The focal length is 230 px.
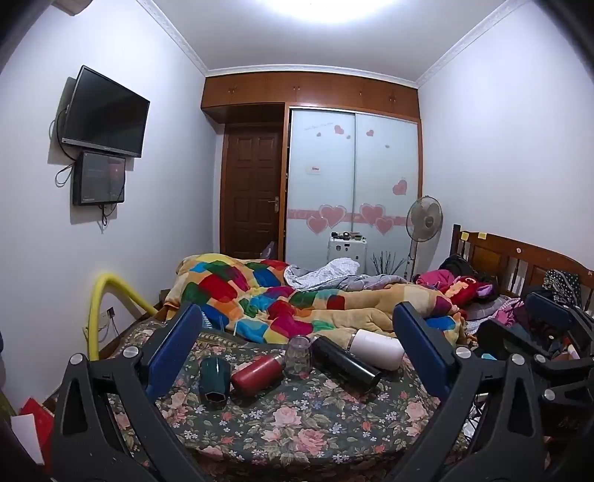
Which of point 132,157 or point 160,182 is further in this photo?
point 160,182

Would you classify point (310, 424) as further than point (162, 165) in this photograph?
No

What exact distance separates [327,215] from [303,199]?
0.305m

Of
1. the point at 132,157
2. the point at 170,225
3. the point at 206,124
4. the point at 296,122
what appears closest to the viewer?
the point at 132,157

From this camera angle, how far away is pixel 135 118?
109.3 centimetres

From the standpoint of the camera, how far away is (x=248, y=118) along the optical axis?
2662mm

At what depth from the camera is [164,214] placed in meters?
1.799

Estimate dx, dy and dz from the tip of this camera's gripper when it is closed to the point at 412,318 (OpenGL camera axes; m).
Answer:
(0.054, -0.002, 0.039)

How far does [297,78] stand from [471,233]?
2.338 m

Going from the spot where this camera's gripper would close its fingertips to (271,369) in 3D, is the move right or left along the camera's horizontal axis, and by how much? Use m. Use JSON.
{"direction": "left", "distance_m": 0.056}

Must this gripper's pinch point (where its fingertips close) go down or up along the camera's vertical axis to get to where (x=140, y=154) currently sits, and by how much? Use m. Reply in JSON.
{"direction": "up", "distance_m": 0.630}

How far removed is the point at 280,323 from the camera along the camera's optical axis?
817 mm

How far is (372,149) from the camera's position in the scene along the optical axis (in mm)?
2263

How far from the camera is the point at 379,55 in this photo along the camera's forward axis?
1645 millimetres

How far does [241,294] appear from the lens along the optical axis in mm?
1025

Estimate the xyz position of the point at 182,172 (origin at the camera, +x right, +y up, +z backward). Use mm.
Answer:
(-1182, 691, -2075)

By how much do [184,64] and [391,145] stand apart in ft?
7.850

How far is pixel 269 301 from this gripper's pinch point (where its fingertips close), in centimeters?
94.5

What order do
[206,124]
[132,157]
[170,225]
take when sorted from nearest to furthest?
1. [132,157]
2. [170,225]
3. [206,124]

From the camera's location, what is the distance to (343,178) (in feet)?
7.660

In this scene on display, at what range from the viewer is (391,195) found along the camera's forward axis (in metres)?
2.331

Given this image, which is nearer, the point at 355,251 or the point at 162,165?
the point at 162,165

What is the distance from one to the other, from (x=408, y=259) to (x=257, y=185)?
207.6cm

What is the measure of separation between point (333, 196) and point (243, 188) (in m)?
1.292

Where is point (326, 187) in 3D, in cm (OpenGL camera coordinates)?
(30.6, 55.1, -236.1)

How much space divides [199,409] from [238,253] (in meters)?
2.858

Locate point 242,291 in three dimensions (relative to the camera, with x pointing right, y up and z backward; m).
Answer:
(-0.261, -0.248, -1.047)
